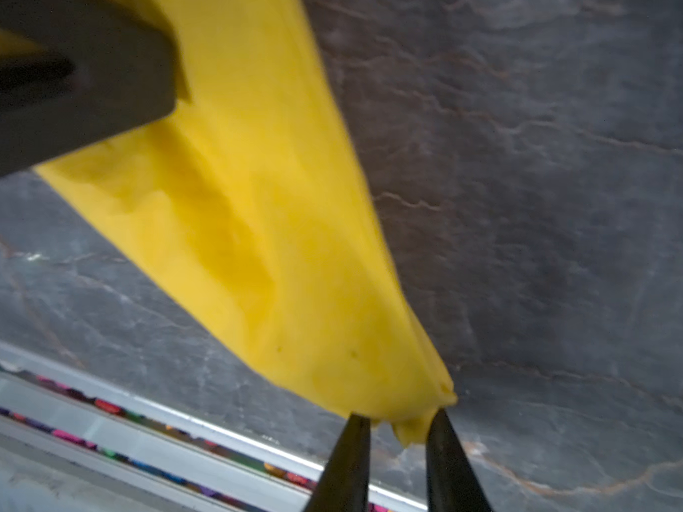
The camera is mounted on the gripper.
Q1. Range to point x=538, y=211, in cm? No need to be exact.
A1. approximately 7 cm

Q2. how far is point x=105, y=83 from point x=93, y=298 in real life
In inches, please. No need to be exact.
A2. approximately 3 in

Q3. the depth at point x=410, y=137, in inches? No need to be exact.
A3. approximately 3 in

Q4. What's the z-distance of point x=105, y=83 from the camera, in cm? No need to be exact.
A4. approximately 7 cm

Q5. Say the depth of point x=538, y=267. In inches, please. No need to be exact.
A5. approximately 3 in

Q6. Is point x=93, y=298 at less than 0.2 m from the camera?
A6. yes

